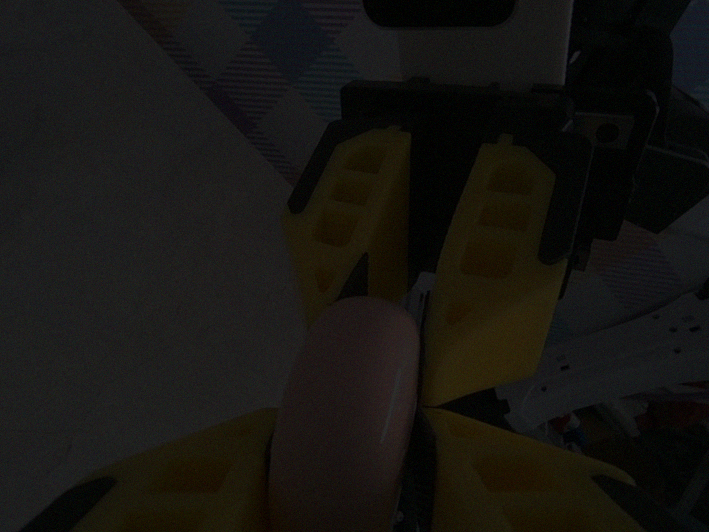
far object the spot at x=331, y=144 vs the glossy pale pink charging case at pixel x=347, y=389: the spot at x=331, y=144
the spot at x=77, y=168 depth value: 39 cm
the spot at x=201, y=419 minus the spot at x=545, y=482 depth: 29 cm
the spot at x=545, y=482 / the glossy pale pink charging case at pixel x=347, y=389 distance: 3 cm
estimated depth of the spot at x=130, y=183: 42 cm
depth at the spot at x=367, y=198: 11 cm
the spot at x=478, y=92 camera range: 13 cm
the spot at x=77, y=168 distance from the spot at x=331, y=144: 36 cm
